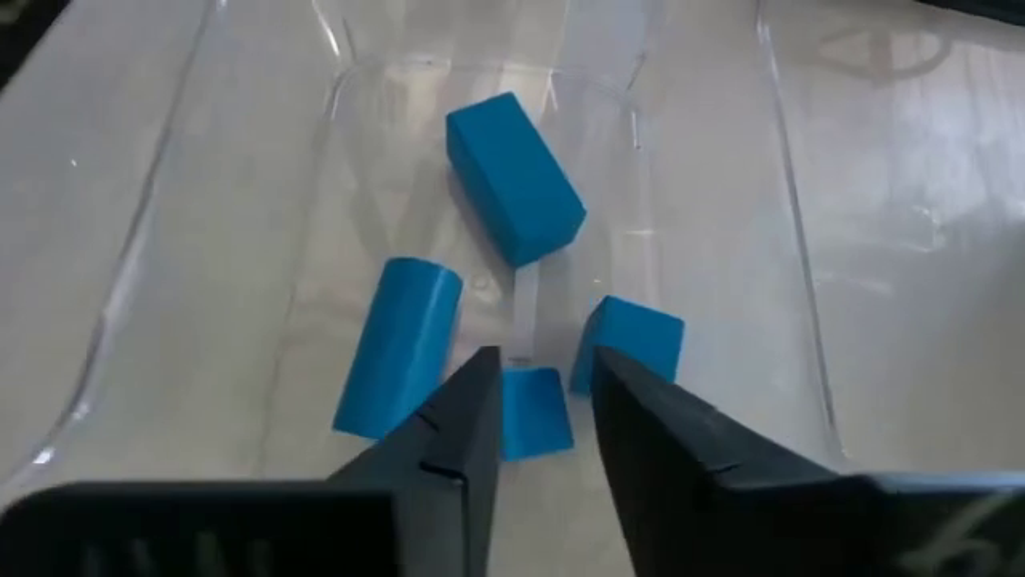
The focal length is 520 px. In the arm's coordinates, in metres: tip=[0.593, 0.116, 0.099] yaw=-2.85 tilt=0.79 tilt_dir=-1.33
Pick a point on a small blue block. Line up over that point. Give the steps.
Small blue block: pixel (534, 411)
Where the gripper would land: (534, 419)
Gap right in the picture ~ 0.000 m
Gap up in the picture ~ 0.002 m
Picture right, in the arm's axes = (cos(yaw), sin(yaw)) = (cos(-2.85), sin(-2.85)) = (-0.958, -0.287)
Picture up, in the arm's axes = (-sin(yaw), cos(yaw)) = (0.287, -0.958)
Move = gap right * picture right + gap up * picture up = 0.000 * (-0.958, -0.287) + 0.002 * (0.287, -0.958) = (0.001, -0.002) m
New position = tip + move = (0.593, 0.116) + (0.001, -0.002) = (0.594, 0.114) m
Distance to move = sqrt(0.001**2 + (-0.002)**2) = 0.002 m
Already lined up (within 0.02 m)? 0.002 < 0.02, so yes
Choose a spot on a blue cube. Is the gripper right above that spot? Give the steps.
Blue cube: pixel (636, 340)
Where the gripper would land: (534, 419)
Gap right in the picture ~ 0.032 m
Gap up in the picture ~ 0.024 m
Picture right, in the arm's axes = (cos(yaw), sin(yaw)) = (cos(-2.85), sin(-2.85)) = (-0.958, -0.287)
Picture up, in the arm's axes = (-sin(yaw), cos(yaw)) = (0.287, -0.958)
Move = gap right * picture right + gap up * picture up = 0.032 * (-0.958, -0.287) + 0.024 * (0.287, -0.958) = (-0.024, -0.032) m
New position = tip + move = (0.593, 0.116) + (-0.024, -0.032) = (0.569, 0.084) m
Distance to move = sqrt((-0.024)**2 + (-0.032)**2) = 0.040 m
Lined up (within 0.02 m)? 0.040 >= 0.02, so no
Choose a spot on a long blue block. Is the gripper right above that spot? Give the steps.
Long blue block: pixel (513, 173)
Where the gripper would land: (534, 419)
Gap right in the picture ~ -0.008 m
Gap up in the picture ~ 0.082 m
Picture right, in the arm's axes = (cos(yaw), sin(yaw)) = (cos(-2.85), sin(-2.85)) = (-0.958, -0.287)
Picture up, in the arm's axes = (-sin(yaw), cos(yaw)) = (0.287, -0.958)
Move = gap right * picture right + gap up * picture up = -0.008 * (-0.958, -0.287) + 0.082 * (0.287, -0.958) = (0.031, -0.076) m
New position = tip + move = (0.593, 0.116) + (0.031, -0.076) = (0.624, 0.040) m
Distance to move = sqrt(0.031**2 + (-0.076)**2) = 0.082 m
Lined up (within 0.02 m)? 0.082 >= 0.02, so no
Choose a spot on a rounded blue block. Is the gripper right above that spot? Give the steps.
Rounded blue block: pixel (397, 347)
Where the gripper would land: (534, 419)
Gap right in the picture ~ -0.042 m
Gap up in the picture ~ 0.018 m
Picture right, in the arm's axes = (cos(yaw), sin(yaw)) = (cos(-2.85), sin(-2.85)) = (-0.958, -0.287)
Picture up, in the arm's axes = (-sin(yaw), cos(yaw)) = (0.287, -0.958)
Move = gap right * picture right + gap up * picture up = -0.042 * (-0.958, -0.287) + 0.018 * (0.287, -0.958) = (0.045, -0.005) m
New position = tip + move = (0.593, 0.116) + (0.045, -0.005) = (0.638, 0.111) m
Distance to move = sqrt(0.045**2 + (-0.005)**2) = 0.045 m
Lined up (within 0.02 m)? 0.045 >= 0.02, so no
